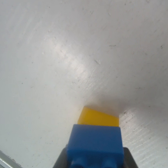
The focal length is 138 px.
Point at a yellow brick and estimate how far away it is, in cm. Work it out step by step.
Position in the image: (98, 116)
Edge pixels: (80, 115), (118, 117)
Span in the image = sqrt((118 - 80)**2 + (117 - 115)**2) = 38 px
Actual span ~ 3.1 cm
Distance from the camera = focal length * actual span / span in the image = 138 * 3.1 / 38 = 11.3 cm
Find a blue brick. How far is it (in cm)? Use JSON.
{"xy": [95, 138], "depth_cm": 8.3}
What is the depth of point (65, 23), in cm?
9.4
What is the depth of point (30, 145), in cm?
14.3
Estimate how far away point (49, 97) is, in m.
0.118
